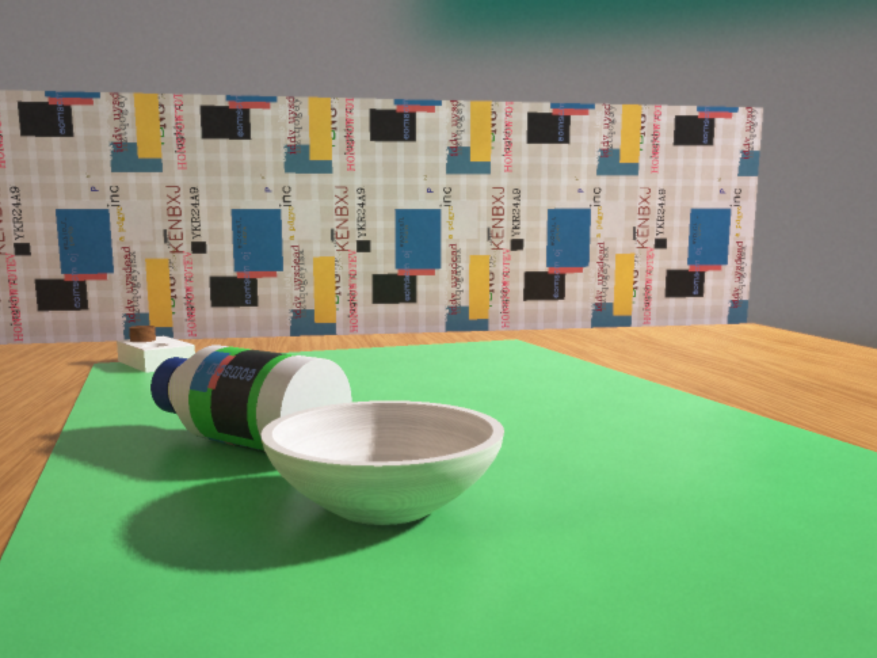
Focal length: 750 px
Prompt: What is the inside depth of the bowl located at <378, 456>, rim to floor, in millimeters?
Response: 26

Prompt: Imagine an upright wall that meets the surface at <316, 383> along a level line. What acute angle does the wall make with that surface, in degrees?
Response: 0

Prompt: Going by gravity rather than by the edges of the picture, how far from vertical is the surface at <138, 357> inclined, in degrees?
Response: 1

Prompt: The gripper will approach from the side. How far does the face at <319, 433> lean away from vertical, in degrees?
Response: 30

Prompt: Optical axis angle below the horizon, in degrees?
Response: 8

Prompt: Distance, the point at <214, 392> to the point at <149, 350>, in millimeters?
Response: 240

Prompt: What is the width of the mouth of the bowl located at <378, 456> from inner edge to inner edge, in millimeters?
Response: 84

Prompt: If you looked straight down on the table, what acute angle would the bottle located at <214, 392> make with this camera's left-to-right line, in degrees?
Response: 33

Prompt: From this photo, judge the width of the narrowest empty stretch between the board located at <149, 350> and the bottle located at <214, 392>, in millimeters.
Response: 169

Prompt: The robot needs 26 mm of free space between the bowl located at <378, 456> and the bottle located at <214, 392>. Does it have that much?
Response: no

